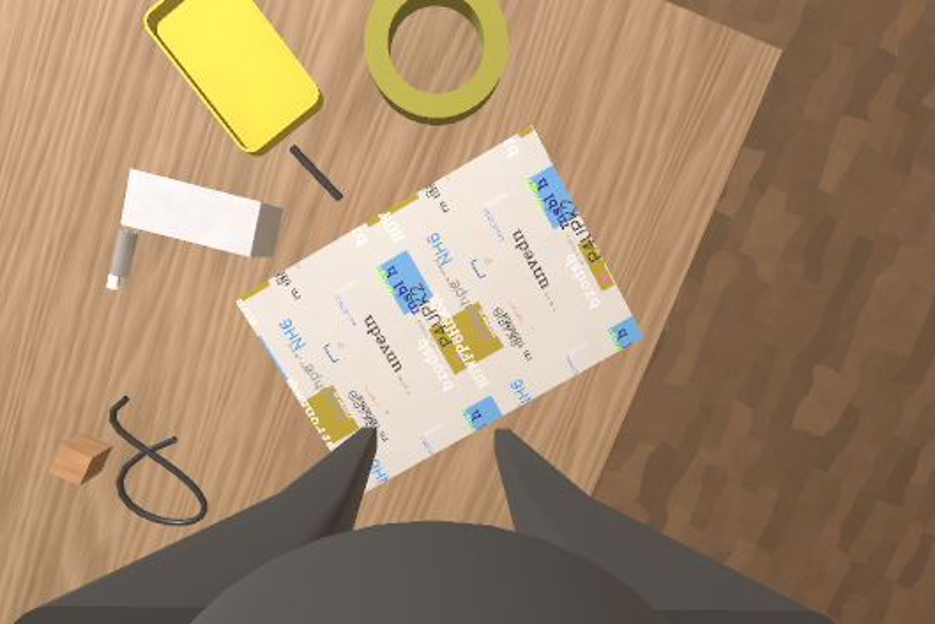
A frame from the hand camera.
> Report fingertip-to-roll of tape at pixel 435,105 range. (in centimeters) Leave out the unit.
32
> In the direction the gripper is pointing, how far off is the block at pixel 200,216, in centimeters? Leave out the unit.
24
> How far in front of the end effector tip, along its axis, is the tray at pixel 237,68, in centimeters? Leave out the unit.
29
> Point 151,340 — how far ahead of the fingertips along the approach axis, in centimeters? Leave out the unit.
30
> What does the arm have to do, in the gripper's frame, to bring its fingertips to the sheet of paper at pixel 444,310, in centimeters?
right by 1, up by 0, forward by 30
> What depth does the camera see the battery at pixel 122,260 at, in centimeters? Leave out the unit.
42
